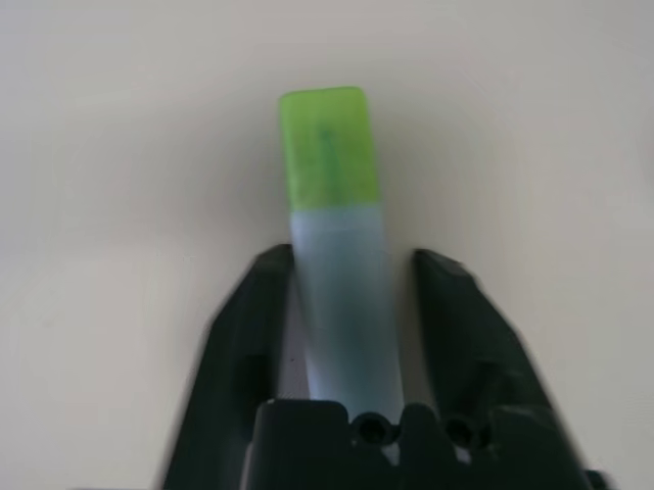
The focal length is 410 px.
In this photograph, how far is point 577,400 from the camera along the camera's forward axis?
0.379 ft

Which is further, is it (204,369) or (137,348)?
(137,348)

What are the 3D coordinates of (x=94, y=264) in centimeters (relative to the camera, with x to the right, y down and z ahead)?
(-7.2, 0.6, 12.5)

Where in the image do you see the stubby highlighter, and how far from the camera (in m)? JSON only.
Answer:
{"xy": [343, 297], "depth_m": 0.104}

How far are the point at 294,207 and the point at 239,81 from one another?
0.170 ft

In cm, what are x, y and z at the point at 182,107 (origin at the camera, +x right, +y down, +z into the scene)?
(-4.6, -4.4, 12.9)

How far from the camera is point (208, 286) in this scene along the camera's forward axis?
0.402ft

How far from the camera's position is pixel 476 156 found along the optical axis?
12.5 centimetres

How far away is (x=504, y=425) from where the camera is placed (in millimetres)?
61

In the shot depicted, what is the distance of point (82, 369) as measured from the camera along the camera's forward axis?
121mm

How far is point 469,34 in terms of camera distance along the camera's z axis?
129 millimetres

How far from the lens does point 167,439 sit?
118 mm

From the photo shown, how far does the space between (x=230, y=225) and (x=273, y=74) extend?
0.051m

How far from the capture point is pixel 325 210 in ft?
0.346

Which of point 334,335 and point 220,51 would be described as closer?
point 334,335

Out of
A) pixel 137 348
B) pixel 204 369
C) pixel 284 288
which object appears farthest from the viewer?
pixel 137 348

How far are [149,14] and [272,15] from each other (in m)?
0.041
